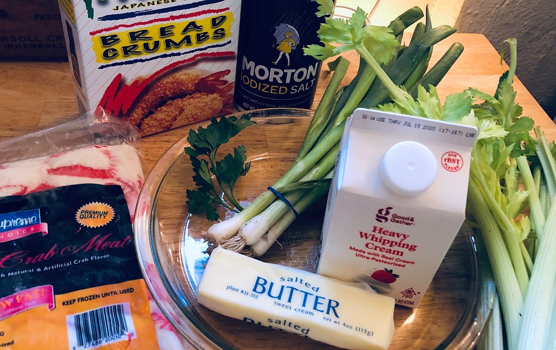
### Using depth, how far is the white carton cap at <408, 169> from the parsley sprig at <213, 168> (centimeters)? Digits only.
18.9

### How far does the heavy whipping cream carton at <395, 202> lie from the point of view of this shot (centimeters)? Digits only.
42.5

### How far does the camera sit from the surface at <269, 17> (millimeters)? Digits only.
550

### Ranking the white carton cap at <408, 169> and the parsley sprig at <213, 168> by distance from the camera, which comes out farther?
parsley sprig

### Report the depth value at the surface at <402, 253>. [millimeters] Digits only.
455

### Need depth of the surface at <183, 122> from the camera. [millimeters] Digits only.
629

